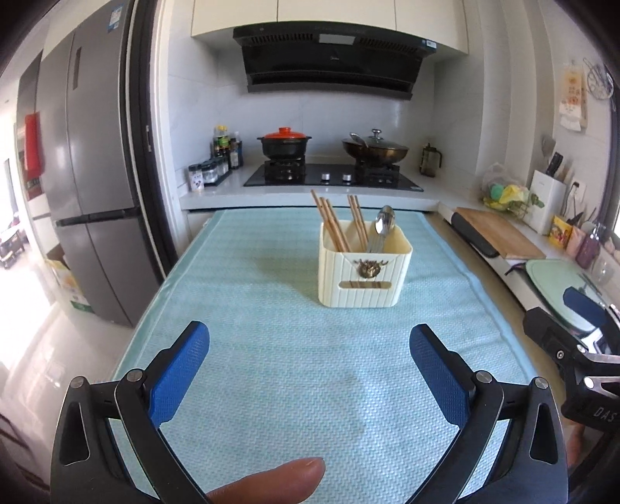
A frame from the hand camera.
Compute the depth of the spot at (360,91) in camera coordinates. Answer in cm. Roughly 100.9 cm.
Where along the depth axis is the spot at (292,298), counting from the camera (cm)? Roughly 46.8 cm.
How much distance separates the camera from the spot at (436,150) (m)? Roughly 1.091 m.
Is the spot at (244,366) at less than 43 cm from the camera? Yes.
